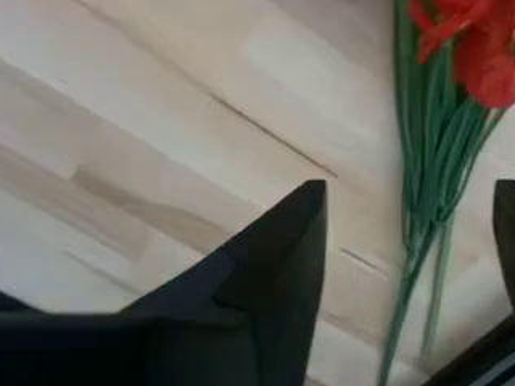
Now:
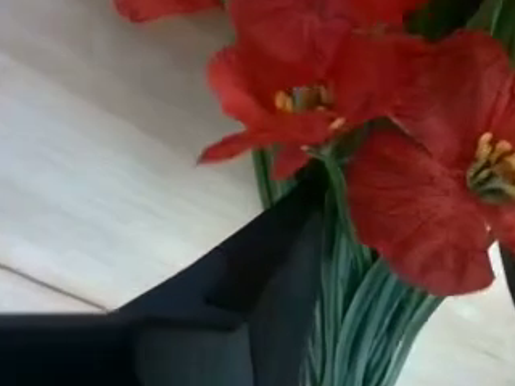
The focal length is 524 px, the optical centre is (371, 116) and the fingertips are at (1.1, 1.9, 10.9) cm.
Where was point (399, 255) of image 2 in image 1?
[477, 86]
